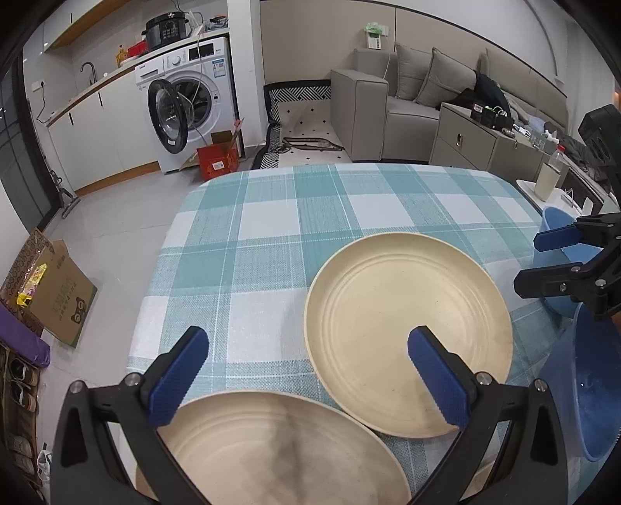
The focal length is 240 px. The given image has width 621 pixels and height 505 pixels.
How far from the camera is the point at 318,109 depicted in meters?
1.684

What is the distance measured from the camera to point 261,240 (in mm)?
278

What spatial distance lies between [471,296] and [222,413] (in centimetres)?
25.1

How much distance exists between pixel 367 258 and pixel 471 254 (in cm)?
15.1

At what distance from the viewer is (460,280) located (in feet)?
0.717

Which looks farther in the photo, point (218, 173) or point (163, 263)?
point (218, 173)

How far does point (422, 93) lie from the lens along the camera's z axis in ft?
4.025

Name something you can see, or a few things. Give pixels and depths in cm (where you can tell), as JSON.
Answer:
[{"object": "large cream plate", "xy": [378, 310], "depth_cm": 20.9}, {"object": "washing machine", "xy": [190, 101], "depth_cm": 97.3}, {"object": "teal checked cloth", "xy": [295, 218], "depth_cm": 30.3}, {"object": "bottle", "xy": [549, 175]}, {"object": "grey sofa", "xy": [388, 105]}]

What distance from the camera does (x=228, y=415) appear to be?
14.0 cm

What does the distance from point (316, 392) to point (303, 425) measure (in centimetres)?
3.2

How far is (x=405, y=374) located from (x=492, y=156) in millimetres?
897

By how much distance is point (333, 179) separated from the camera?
365 mm

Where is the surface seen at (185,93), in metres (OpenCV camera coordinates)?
(-0.724, -0.971, 1.011)

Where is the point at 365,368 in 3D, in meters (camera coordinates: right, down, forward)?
(0.045, 0.088, 0.173)

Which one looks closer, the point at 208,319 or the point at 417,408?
the point at 417,408

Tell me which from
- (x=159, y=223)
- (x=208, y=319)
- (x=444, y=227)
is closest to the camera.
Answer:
(x=208, y=319)

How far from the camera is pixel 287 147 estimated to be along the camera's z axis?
59.34 inches

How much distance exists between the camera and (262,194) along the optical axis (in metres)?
0.343
